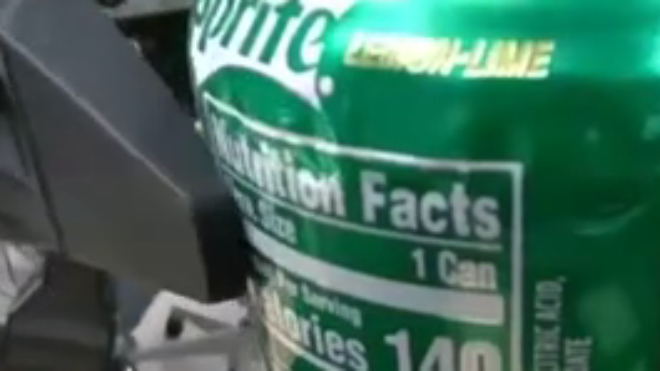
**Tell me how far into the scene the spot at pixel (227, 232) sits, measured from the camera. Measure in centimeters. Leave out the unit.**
8.2

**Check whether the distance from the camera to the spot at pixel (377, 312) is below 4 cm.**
No

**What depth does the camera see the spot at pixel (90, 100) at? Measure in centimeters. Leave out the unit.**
9.3

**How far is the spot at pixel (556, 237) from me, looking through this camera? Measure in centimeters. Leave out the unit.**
5.8

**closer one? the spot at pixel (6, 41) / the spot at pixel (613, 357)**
spot at pixel (613, 357)

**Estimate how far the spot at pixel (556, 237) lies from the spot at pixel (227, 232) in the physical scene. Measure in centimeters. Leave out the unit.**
3.6

